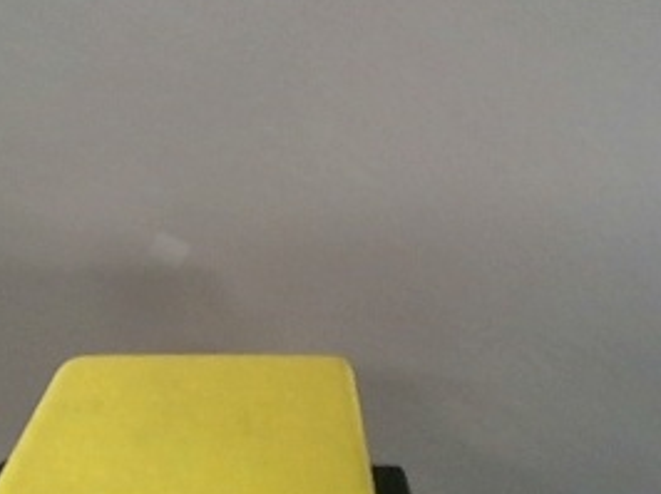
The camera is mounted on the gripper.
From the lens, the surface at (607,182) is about 0.207 m away.
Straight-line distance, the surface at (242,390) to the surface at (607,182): 0.098 m.
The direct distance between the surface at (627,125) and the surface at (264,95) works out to 0.076 m.
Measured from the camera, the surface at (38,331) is 0.215 m away.
